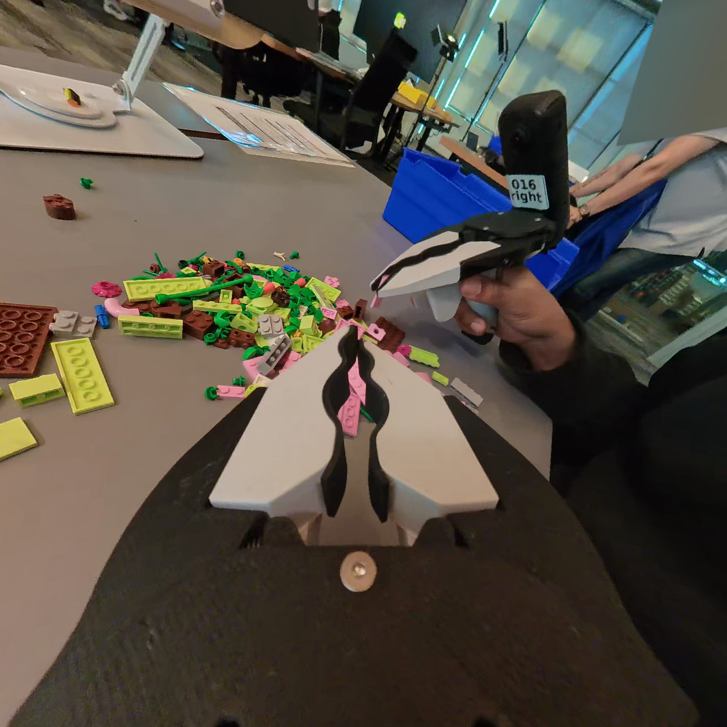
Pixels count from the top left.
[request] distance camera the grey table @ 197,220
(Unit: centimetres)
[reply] about 29.6 cm
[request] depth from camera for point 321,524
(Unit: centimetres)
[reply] about 16.5 cm
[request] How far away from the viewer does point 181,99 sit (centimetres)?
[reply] about 48.4 cm
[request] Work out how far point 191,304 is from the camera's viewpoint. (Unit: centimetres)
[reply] about 21.9 cm
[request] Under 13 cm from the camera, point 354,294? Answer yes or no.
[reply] no
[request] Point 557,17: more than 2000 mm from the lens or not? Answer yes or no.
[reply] yes
